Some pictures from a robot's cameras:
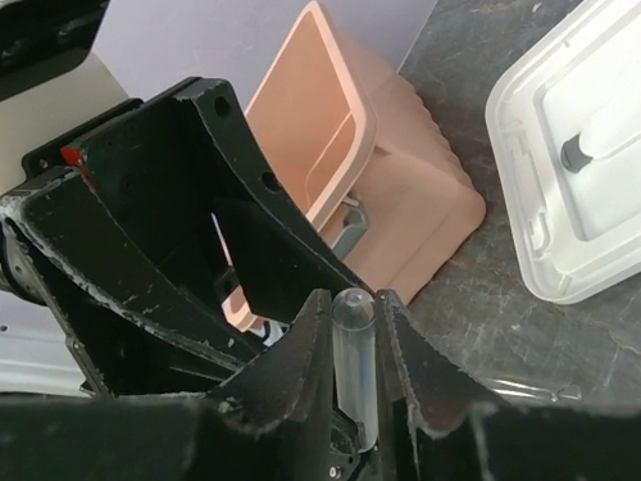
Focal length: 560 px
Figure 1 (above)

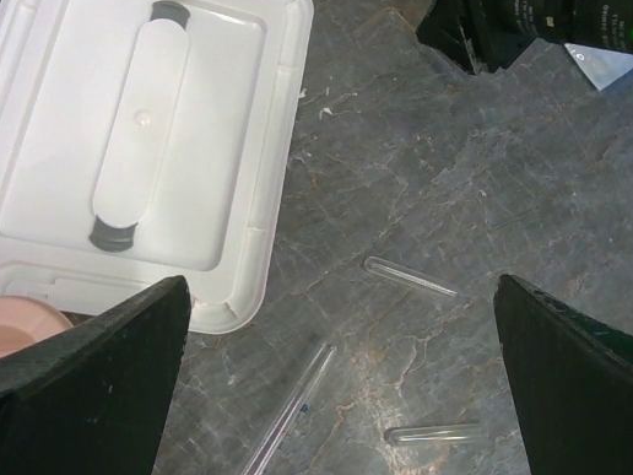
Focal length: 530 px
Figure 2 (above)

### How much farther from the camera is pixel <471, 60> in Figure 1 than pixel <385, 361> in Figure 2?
13.5 centimetres

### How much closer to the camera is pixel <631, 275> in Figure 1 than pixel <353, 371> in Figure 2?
8.5 centimetres

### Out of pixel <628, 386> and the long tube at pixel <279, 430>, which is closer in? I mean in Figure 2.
Pixel <628, 386>

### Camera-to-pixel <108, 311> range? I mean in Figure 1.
Approx. 17.6 centimetres

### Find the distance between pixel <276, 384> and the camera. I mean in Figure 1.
Approx. 8.4 centimetres

